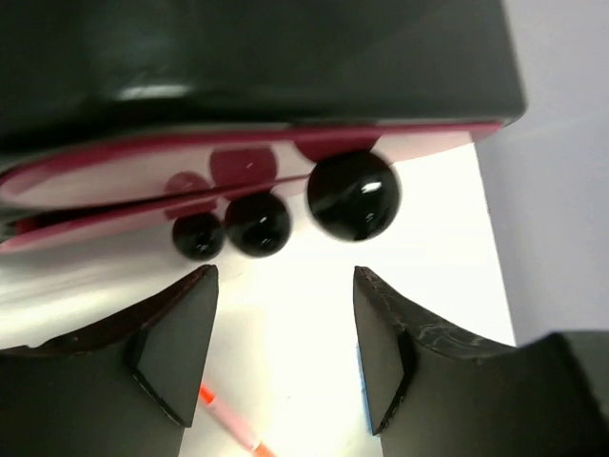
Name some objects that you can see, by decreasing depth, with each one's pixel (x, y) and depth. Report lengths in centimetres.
orange pen: [236, 426]; 24.4 cm
black ball: [199, 237]; 20.5 cm
black ball: [259, 225]; 16.1 cm
black ball: [355, 196]; 10.8 cm

